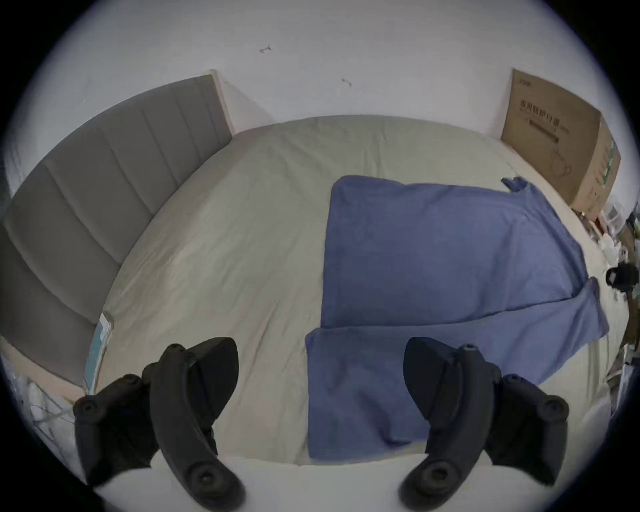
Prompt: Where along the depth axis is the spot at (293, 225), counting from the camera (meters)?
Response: about 0.279 m

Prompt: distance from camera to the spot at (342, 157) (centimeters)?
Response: about 40.5 cm

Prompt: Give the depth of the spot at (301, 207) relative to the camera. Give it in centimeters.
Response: about 30.2 cm

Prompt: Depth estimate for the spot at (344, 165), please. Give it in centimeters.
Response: about 38.0 cm

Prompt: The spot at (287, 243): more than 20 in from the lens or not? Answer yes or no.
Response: no

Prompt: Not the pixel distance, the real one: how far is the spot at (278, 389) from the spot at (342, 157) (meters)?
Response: about 0.451 m

